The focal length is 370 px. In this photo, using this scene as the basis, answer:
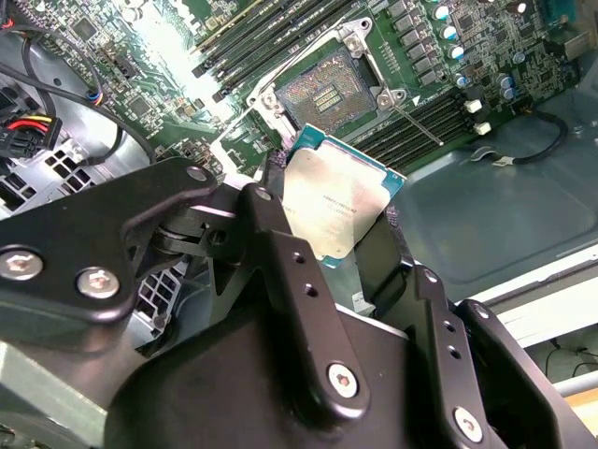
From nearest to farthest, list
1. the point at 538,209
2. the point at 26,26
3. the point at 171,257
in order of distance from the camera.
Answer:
the point at 171,257, the point at 538,209, the point at 26,26

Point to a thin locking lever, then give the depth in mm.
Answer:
(429, 133), 287 mm

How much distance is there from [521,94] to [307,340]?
0.942ft

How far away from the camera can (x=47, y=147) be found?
252 millimetres

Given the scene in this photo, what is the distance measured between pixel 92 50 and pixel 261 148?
136 millimetres

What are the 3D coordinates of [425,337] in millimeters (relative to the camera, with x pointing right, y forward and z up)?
(31, 90, -28)

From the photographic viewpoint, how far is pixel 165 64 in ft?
0.859

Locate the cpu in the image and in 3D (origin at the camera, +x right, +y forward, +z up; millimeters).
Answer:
(340, 201), at (17, 148, 8)

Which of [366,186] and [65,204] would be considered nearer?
[65,204]

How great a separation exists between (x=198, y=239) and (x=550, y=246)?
17.8 cm

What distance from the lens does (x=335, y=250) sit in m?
0.156

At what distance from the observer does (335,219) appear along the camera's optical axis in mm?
151

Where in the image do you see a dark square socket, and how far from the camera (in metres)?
[322,93], 0.271 metres

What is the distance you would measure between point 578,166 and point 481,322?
0.165 metres

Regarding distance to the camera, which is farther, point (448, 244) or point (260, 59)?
point (260, 59)

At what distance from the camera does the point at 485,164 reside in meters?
0.270

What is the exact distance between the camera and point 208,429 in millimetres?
54

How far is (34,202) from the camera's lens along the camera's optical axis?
259 mm

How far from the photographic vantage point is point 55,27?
24.9 centimetres

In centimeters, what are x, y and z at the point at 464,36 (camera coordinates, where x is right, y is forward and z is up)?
(11.4, 25.1, 12.7)
